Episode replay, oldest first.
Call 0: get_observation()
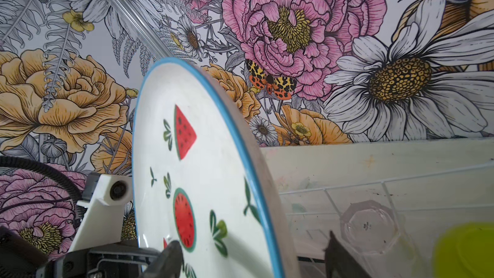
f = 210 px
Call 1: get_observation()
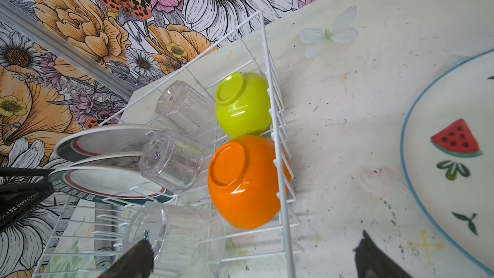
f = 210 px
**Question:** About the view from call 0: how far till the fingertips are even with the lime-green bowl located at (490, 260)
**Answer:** 2.3in

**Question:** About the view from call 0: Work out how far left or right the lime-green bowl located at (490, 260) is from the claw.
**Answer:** right by 8.8in

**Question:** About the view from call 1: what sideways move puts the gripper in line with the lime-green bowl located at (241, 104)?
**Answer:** left by 0.5in

